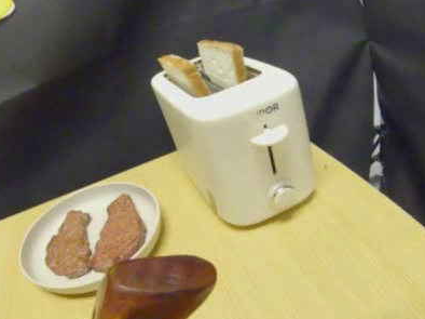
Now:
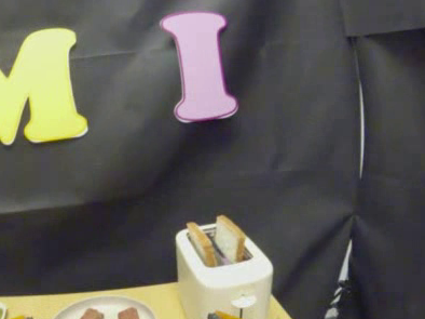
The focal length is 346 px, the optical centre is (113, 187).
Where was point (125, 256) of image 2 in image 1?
[111, 142]
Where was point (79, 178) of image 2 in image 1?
[23, 60]
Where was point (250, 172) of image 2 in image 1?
[229, 9]
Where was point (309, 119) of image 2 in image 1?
out of view
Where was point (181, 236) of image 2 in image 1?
[158, 79]
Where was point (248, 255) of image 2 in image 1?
[254, 73]
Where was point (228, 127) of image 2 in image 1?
out of view
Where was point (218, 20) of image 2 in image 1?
out of view
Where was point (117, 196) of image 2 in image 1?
[73, 70]
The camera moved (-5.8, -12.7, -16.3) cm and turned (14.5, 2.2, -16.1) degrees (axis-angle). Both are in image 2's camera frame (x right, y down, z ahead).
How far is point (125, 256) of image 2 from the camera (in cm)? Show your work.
In image 1: (111, 142)
Lens distortion: too large to triangulate
Estimated depth: about 86.0 cm
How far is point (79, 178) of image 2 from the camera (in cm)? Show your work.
In image 1: (23, 60)
Lens distortion: too large to triangulate
Estimated depth: about 80.9 cm
